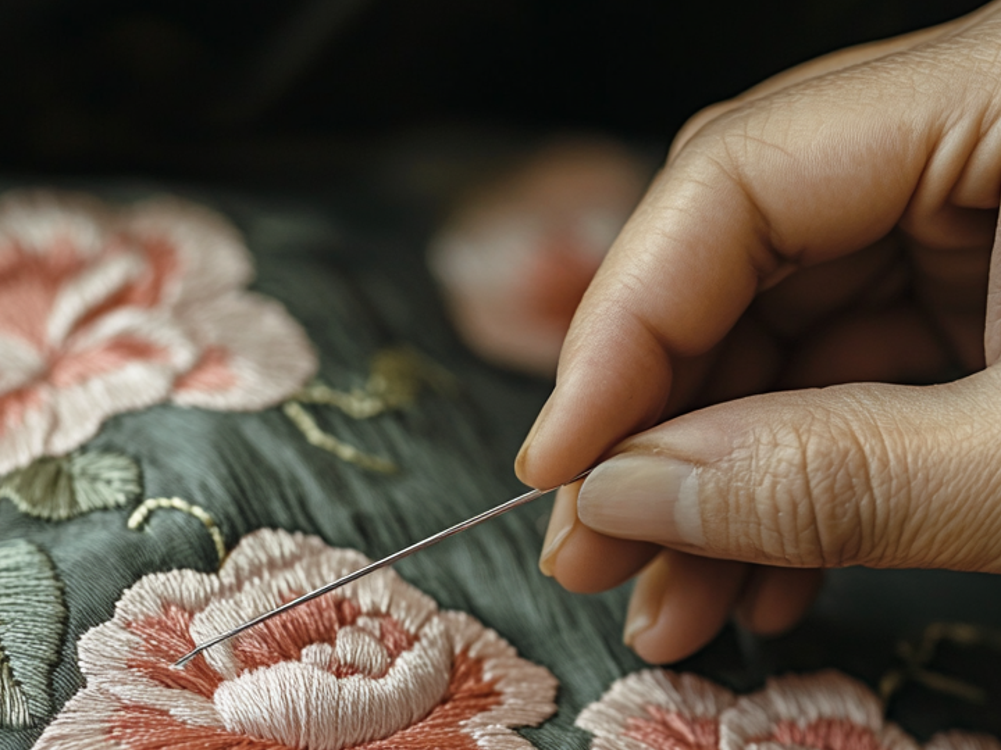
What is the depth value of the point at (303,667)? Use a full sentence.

Along the camera's viewing axis, the point at (303,667) is 20 cm out.

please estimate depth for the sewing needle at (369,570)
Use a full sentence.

In this image, the depth of the sewing needle at (369,570) is roughly 21 cm.

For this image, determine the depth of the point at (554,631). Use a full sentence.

The point at (554,631) has a depth from the camera of 22 cm.

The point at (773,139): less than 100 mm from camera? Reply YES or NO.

NO

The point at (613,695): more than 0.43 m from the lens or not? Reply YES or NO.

NO

